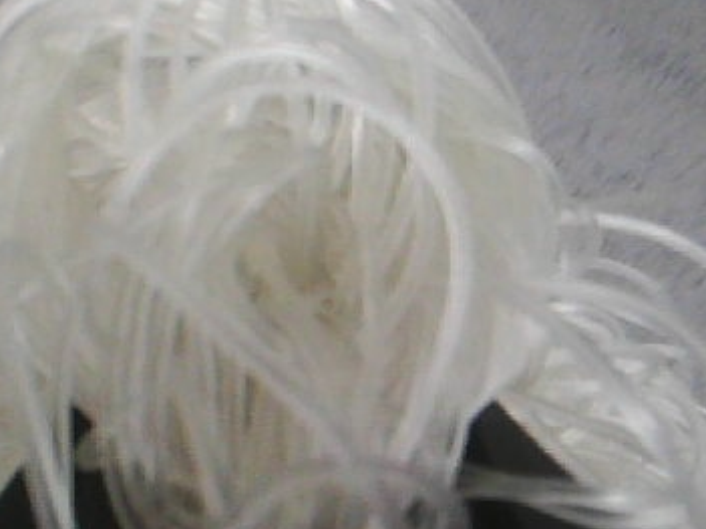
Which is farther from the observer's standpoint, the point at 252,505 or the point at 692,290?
the point at 692,290

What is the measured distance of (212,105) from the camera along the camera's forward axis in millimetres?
120

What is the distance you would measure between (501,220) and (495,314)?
20 millimetres

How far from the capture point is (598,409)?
0.658 feet

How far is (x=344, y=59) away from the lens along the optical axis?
0.128 m

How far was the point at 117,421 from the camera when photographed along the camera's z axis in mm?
94

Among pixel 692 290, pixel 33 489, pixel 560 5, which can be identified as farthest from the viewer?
pixel 560 5

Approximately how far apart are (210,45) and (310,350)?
0.052 m

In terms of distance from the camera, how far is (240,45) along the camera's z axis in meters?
0.128

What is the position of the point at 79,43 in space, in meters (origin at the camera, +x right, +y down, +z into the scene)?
(-0.039, -0.031, 0.136)

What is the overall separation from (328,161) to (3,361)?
0.044 metres

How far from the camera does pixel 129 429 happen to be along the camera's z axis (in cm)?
9.3

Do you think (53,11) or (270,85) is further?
(53,11)

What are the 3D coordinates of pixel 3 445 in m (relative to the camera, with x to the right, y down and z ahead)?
(-0.047, 0.024, 0.131)

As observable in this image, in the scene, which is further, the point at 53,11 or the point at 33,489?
the point at 53,11

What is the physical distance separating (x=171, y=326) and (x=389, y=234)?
2.9 centimetres

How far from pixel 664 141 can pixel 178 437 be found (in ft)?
1.021

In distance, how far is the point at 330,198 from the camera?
0.118 meters

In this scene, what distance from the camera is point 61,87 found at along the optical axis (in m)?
0.129

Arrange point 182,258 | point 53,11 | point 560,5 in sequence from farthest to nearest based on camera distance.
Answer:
1. point 560,5
2. point 53,11
3. point 182,258

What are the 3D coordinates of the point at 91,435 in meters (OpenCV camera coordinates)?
(-0.025, 0.016, 0.093)

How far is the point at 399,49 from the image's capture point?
0.462 ft

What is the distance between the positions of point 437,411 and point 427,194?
0.092ft
